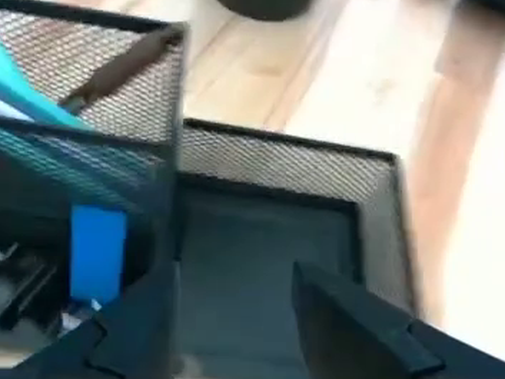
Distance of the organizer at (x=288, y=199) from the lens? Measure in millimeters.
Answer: Somewhere near 243 millimeters.
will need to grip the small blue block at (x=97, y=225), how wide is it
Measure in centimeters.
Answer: Around 2.1 centimeters across.
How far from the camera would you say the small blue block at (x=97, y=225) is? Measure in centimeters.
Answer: Around 18.0 centimeters.
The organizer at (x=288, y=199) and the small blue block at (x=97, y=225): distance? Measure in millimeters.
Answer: Close to 107 millimeters.
